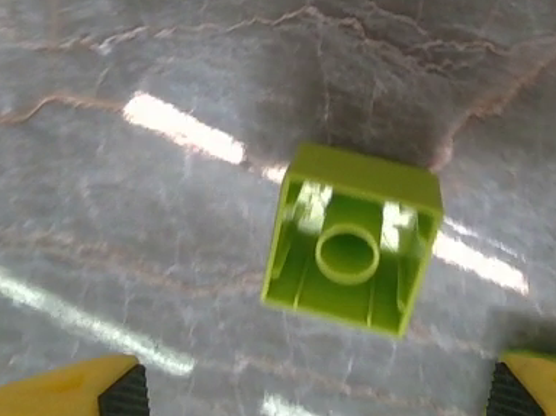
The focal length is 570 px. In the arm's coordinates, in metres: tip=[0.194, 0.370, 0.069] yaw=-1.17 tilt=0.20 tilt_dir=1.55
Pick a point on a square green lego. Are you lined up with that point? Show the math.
Square green lego: pixel (350, 242)
Spot straight below the gripper: (341, 288)
Offset right in the picture ≈ 0.000 m
Offset up in the picture ≈ 0.008 m
Picture right, in the arm's axes = (cos(yaw), sin(yaw)) = (cos(-1.17), sin(-1.17)) = (0.390, -0.921)
Picture up, in the arm's axes = (-sin(yaw), cos(yaw)) = (0.921, 0.390)
Move = offset right · picture right + offset up · picture up = 0.000 · (0.390, -0.921) + 0.008 · (0.921, 0.390) = (0.007, 0.003) m
New position = tip + move = (0.194, 0.370) + (0.007, 0.003) = (0.201, 0.373) m
Length of the move = √(0.007² + 0.003²) = 0.008 m
Lined up (within 0.02 m)? 0.008 < 0.02, so yes
